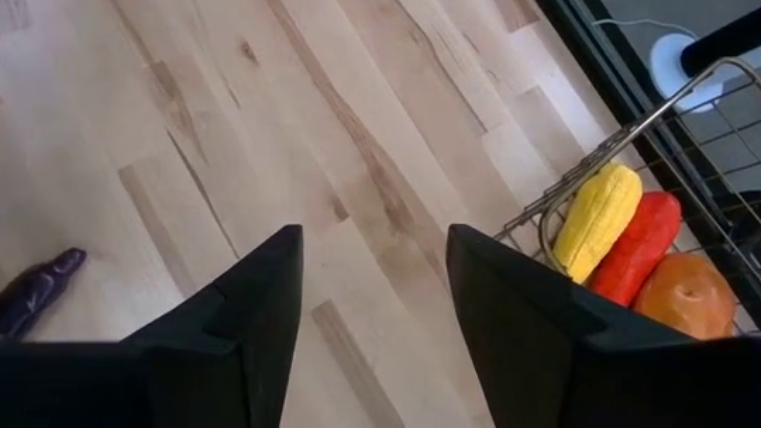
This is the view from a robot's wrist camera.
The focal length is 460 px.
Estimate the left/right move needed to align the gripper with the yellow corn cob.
Right: 0.190 metres
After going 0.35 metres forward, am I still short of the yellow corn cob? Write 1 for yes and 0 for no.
0
